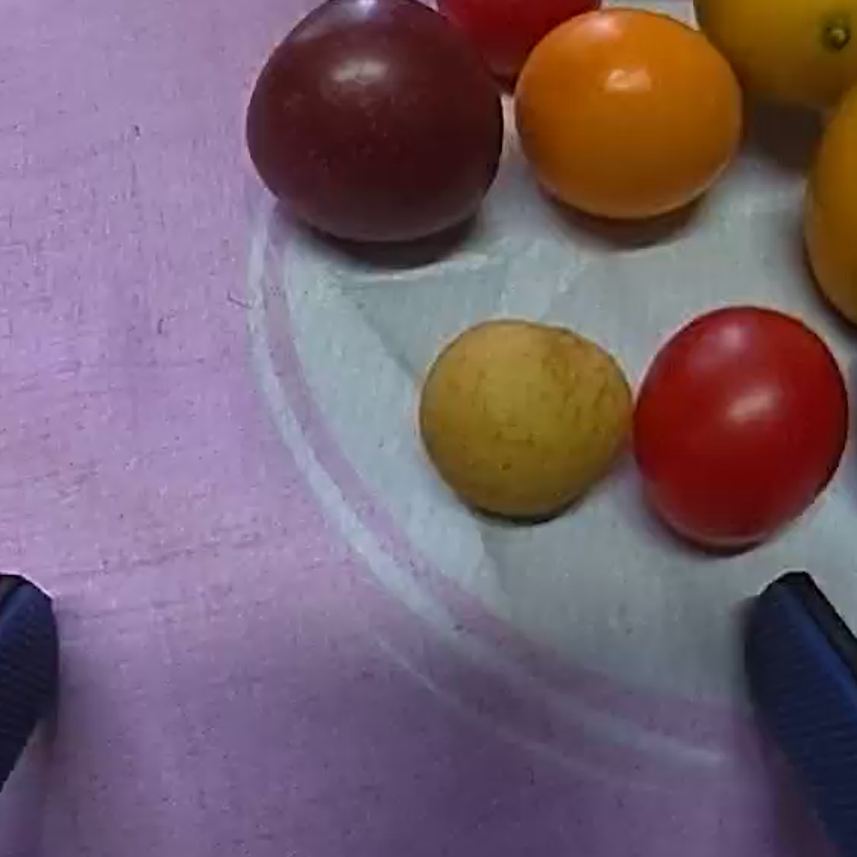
(1) Project the centers of the small red tomato near 737,410 and the small beige fruit near 528,410 onto the image's horizontal axis. Which end of the resulting interval, left or right, comes from the small beige fruit near 528,410?
Solution: left
(2) Would it be false to say the small red tomato near 737,410 is to the left of the small beige fruit near 528,410 from the camera's view?
Solution: yes
